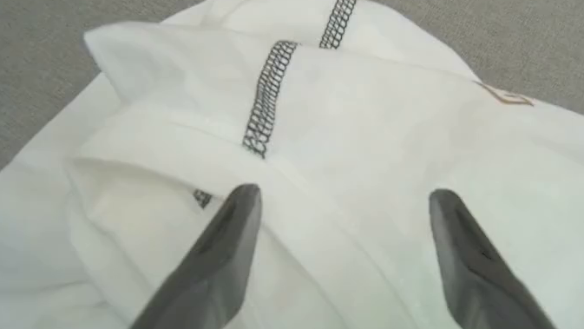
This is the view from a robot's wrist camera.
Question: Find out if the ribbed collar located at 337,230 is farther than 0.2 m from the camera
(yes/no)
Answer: no

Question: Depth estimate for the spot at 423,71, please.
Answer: Depth: 0.155 m.

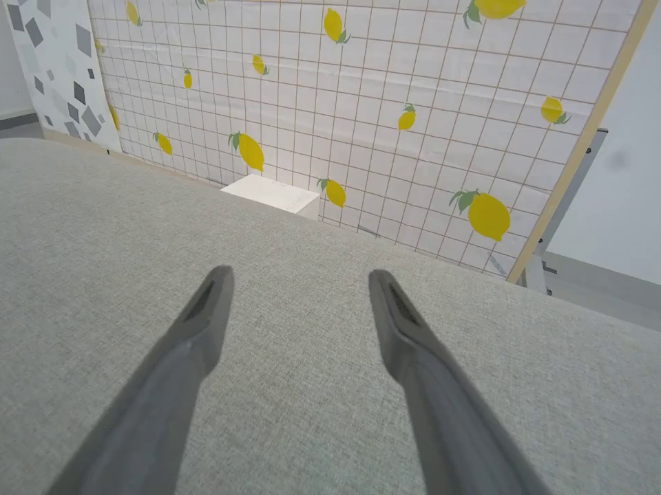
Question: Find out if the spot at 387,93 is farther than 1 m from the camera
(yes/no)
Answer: no

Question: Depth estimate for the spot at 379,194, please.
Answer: Depth: 0.800 m.

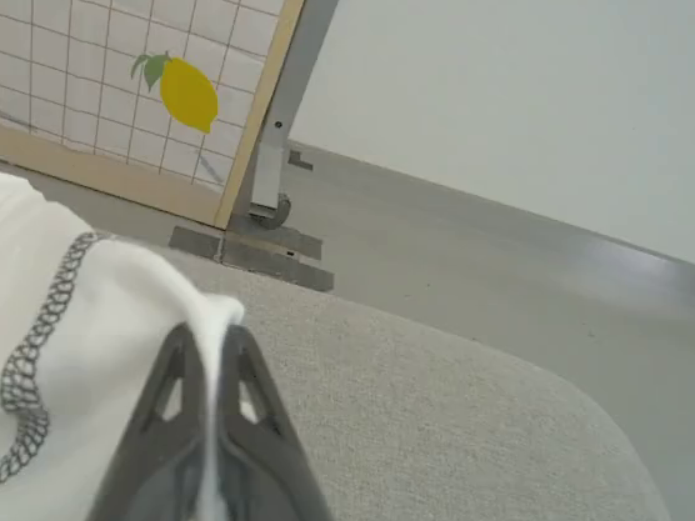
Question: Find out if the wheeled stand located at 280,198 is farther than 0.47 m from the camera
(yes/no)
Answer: yes

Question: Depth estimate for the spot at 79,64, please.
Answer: Depth: 0.745 m.

